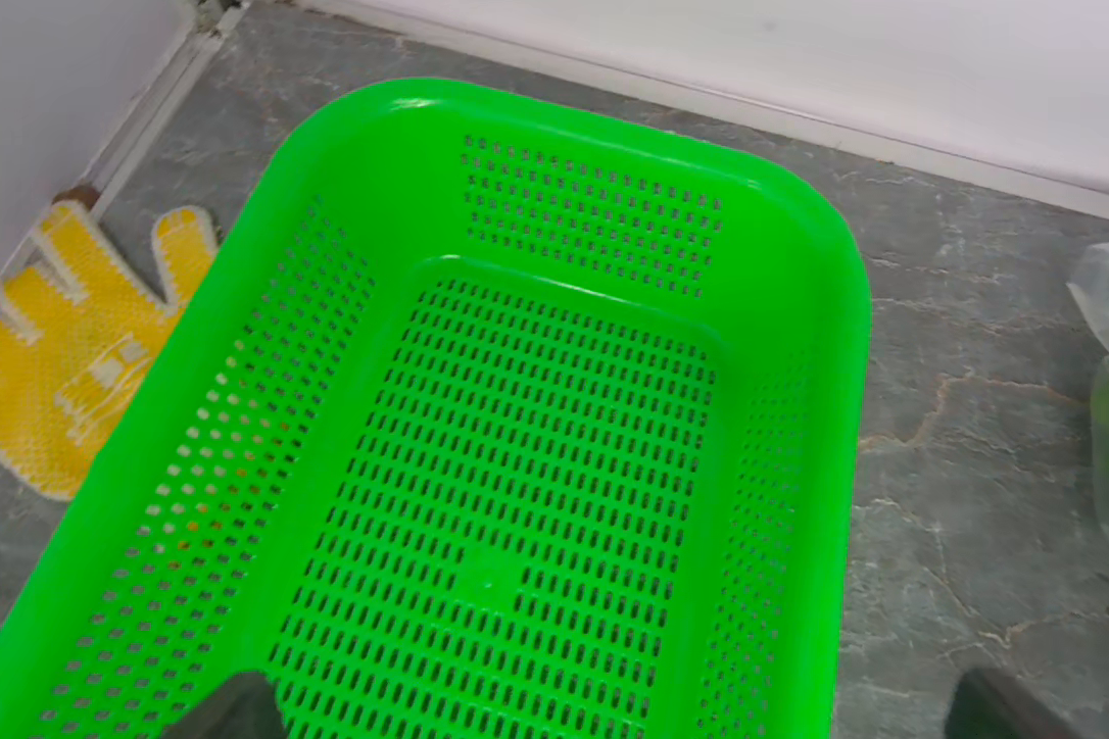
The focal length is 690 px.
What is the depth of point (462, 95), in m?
0.32
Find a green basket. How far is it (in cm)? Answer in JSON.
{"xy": [853, 313], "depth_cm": 28.4}
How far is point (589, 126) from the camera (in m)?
0.32
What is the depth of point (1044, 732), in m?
0.08
